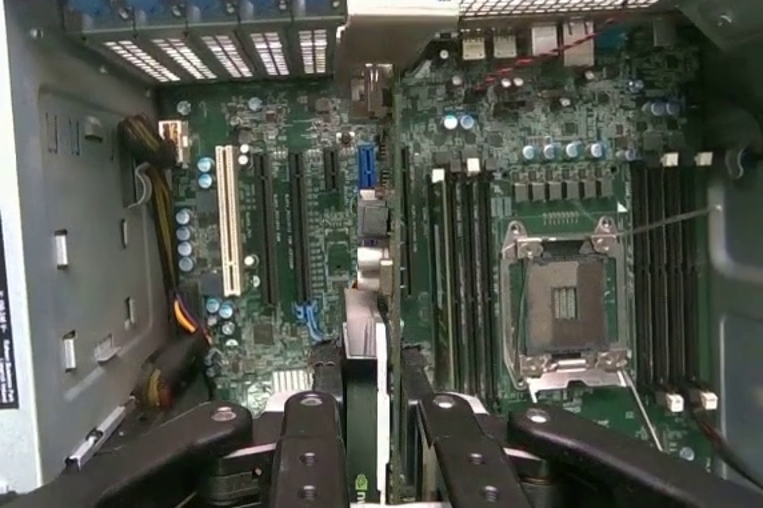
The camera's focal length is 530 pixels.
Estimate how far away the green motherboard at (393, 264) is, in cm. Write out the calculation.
Real size ≈ 31.6 cm
Opposite edges: (182, 279), (704, 243)
Size in the image = sqrt((704 - 182)^2 + (279 - 243)^2) = 523 px
Depth = focal length * real size / size in the image = 530 * 31.6 / 523 = 32.0 cm
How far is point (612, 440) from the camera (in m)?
0.09
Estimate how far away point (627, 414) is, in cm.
31.9
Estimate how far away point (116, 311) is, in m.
0.24
